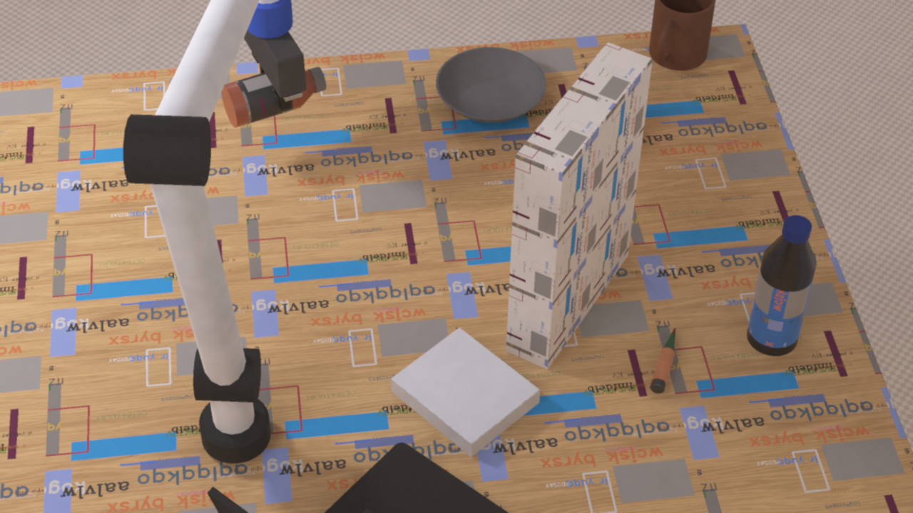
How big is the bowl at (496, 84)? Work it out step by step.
Actual size ~ 14.2 cm
Opposite edges: (436, 84), (546, 84)
Apparent size = 546 - 436 = 110 px
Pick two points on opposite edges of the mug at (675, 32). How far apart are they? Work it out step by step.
Actual size ~ 7.6 cm
Opposite edges: (651, 30), (709, 37)
Apparent size = sqrt((709 - 651)**2 + (37 - 30)**2) = 58 px
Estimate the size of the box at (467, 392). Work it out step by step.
Actual size ~ 12.9 cm
Opposite edges: (422, 355), (509, 426)
Apparent size = sqrt((509 - 422)**2 + (426 - 355)**2) = 112 px
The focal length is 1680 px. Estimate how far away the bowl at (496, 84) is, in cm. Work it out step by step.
Depth = focal length * actual size / apparent size = 1680 * 14.2 / 110 = 216.9 cm
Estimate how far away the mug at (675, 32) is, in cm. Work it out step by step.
Depth = focal length * actual size / apparent size = 1680 * 7.6 / 58 = 220.1 cm
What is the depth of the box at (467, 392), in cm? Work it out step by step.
Depth = focal length * actual size / apparent size = 1680 * 12.9 / 112 = 193.5 cm
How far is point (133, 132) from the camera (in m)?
1.35
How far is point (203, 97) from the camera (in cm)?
144.3
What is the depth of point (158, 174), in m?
1.36
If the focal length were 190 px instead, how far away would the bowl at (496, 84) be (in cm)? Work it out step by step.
Depth = focal length * actual size / apparent size = 190 * 14.2 / 110 = 24.5 cm
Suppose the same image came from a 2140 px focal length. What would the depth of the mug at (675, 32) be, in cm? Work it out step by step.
Depth = focal length * actual size / apparent size = 2140 * 7.6 / 58 = 280.4 cm
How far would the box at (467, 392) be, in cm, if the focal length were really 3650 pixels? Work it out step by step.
Depth = focal length * actual size / apparent size = 3650 * 12.9 / 112 = 420.4 cm
